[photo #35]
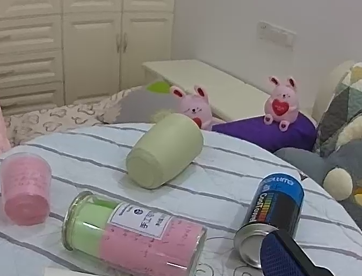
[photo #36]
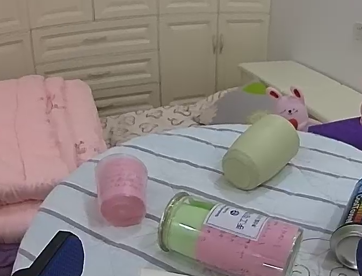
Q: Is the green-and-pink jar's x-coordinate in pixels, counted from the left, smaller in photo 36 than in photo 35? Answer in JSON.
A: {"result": "no"}
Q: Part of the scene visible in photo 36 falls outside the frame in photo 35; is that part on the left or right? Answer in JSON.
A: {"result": "left"}
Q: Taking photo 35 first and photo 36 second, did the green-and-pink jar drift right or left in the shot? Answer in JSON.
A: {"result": "right"}
